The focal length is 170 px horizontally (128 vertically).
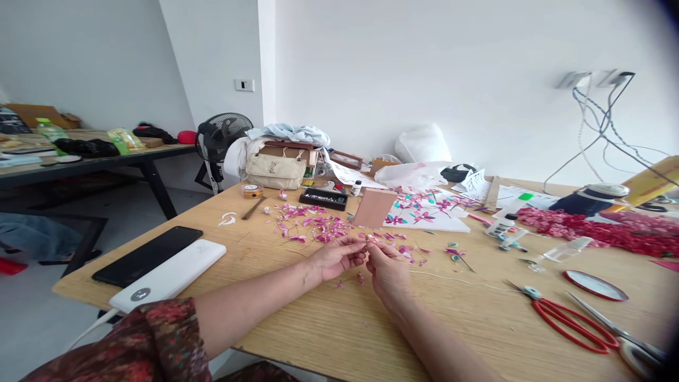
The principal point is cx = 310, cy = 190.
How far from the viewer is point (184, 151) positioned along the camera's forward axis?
1123 millimetres

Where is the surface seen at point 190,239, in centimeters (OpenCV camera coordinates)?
(-27.4, 14.9, 38.0)

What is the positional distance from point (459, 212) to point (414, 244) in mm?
267

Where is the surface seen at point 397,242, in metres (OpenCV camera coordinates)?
(0.226, 0.176, 0.426)

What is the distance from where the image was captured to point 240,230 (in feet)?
1.376

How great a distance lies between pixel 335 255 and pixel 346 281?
0.084m

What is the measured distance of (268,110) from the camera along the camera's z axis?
3.498 ft

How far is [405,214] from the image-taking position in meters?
0.496

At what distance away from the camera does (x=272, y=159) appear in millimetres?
638

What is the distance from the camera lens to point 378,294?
0.262 meters

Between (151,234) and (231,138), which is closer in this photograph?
(151,234)

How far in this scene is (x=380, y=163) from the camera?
85.9 cm

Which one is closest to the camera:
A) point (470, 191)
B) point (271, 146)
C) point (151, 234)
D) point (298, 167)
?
point (151, 234)

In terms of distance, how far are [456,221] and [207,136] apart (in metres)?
1.146

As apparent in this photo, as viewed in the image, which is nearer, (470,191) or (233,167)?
(233,167)

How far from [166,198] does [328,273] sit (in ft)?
4.555

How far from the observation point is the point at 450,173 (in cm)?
98.6

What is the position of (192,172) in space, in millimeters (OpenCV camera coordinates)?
(-1374, -280, 1938)

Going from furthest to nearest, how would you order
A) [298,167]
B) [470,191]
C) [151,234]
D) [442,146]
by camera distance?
[442,146] → [470,191] → [298,167] → [151,234]

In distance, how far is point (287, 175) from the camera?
0.618 meters

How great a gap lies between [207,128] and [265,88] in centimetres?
45.4

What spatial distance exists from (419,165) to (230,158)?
0.846 m
